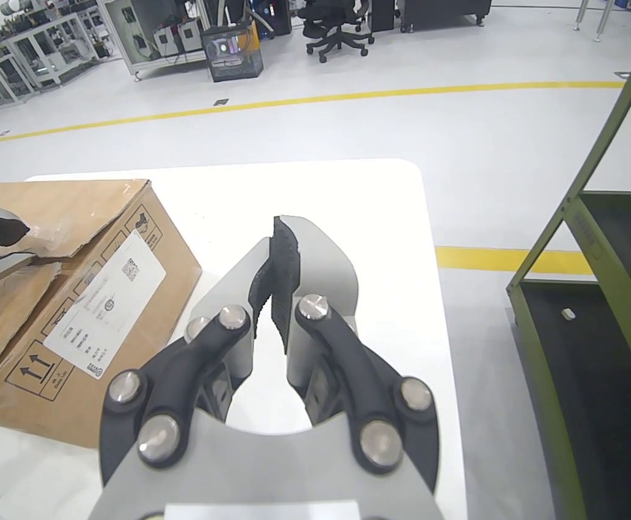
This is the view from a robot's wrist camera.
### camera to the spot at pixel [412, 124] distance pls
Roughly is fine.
Roughly 1.7m from the viewpoint.

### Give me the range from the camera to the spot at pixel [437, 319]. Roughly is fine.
I'd estimate 0.3m.

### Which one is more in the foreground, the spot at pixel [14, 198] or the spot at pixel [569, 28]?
Looks like the spot at pixel [14, 198].

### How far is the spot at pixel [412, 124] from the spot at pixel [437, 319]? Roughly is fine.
Looks like 1.7m.

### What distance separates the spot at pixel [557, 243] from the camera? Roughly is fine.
The spot at pixel [557, 243] sits about 1.1m away.

